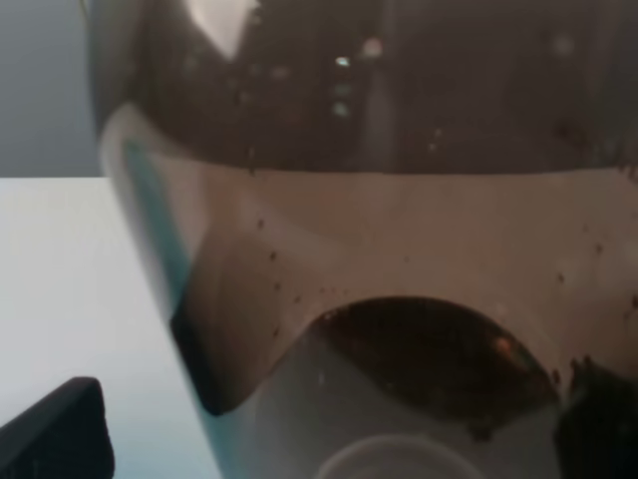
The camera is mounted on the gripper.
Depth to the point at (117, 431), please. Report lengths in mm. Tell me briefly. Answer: The point at (117, 431) is at a depth of 228 millimeters.
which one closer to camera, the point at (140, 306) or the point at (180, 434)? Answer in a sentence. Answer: Between the point at (140, 306) and the point at (180, 434), the one more in the foreground is the point at (180, 434).
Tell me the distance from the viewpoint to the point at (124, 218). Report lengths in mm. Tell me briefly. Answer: The depth of the point at (124, 218) is 306 millimeters.
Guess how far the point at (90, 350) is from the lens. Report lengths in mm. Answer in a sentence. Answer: The point at (90, 350) lies at roughly 253 millimeters from the camera.
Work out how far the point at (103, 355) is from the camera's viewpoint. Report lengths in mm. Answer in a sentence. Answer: Relative to the camera, the point at (103, 355) sits at a depth of 252 millimeters.
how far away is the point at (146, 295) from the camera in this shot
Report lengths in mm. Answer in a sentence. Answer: The distance from the camera to the point at (146, 295) is 272 millimeters.
